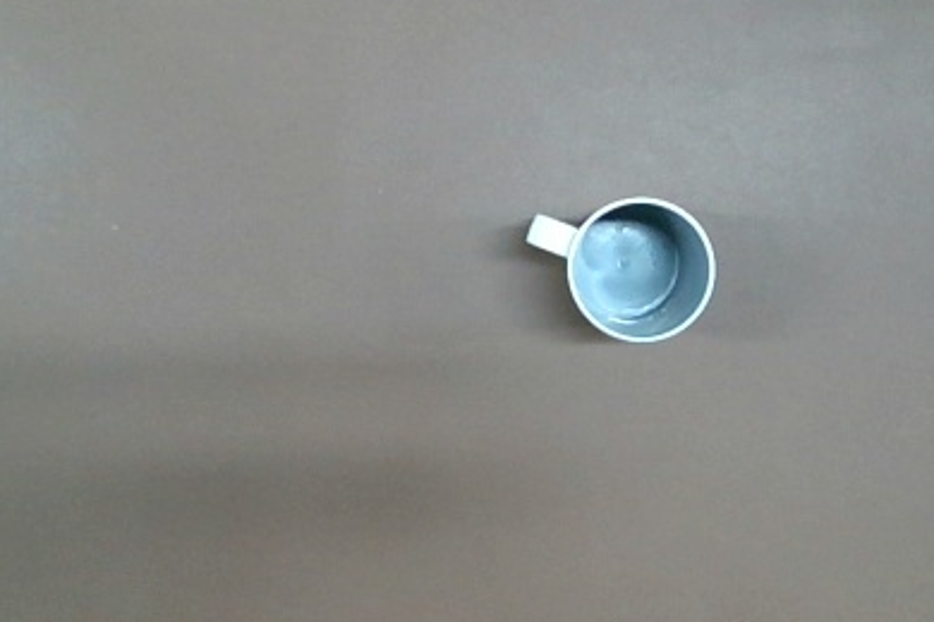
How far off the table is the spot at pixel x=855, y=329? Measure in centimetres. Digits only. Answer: 0.0
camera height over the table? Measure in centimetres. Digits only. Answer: 61.7
